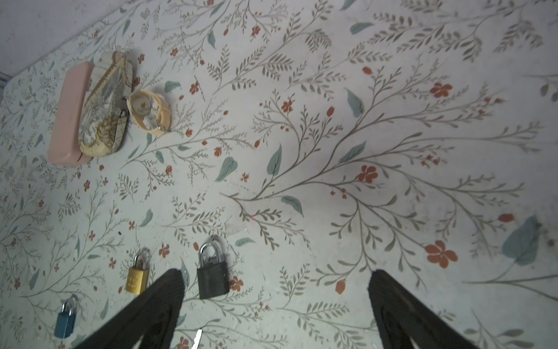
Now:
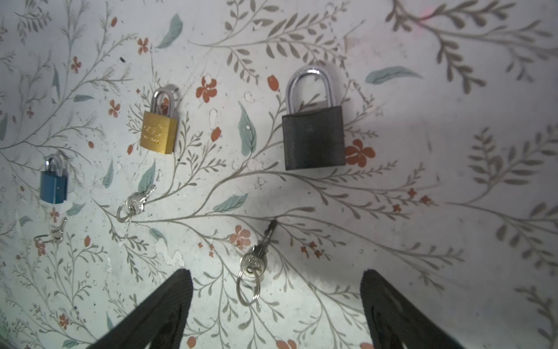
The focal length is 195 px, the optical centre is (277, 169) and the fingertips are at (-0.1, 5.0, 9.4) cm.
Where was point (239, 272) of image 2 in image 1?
out of view
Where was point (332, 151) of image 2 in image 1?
[218, 287]
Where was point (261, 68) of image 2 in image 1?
[190, 238]
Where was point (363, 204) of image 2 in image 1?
[241, 313]
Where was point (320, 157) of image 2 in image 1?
[213, 292]
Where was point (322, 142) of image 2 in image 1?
[213, 283]
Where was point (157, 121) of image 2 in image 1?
[136, 274]
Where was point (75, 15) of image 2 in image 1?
[95, 206]
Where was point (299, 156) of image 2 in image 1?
[204, 292]
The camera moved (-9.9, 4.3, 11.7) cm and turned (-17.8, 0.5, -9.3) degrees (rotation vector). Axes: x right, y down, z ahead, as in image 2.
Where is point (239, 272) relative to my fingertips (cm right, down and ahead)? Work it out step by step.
In image 1: out of view, so can't triangulate
Depth: about 13.0 cm
Right of the camera: about -2.5 cm
Down from the camera: about 6.4 cm
From the fingertips = (right, down, depth) - fingertips = (-2.5, 6.4, 13.0) - (-0.1, 5.0, 9.4) = (-2.4, 1.4, 3.6) cm
Between the fingers? no
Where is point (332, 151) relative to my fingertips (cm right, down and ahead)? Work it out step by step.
In image 1: (218, 287)
Lens distortion: small
Without the rotation = (218, 287) rotated by (17.8, -0.5, 9.3) degrees = (211, 206)
Parallax in x = 211 - 332 = -121 px
Pixels from centre = 211 - 277 = -66 px
Depth = (focal length * move right - pixels from centre * move ahead) / parallax = (195 * (-9.9) - (-66) * 11.7) / (-121) = (-1930.5 - (-772.2)) / (-121) = -1158.3 / (-121) = 9.6 cm
Right of the camera = (x - centre x) * depth / focal length = (332 - 277) * 9.6 / 195 = 2.7 cm
Down from the camera = (y - centre y) * depth / focal length = (151 - 169) * 9.6 / 195 = -0.9 cm
From the fingertips = (right, down, depth) - fingertips = (2.7, -0.9, 9.6) - (-0.1, 5.0, 9.4) = (2.8, -5.9, 0.2) cm
Between the fingers? no
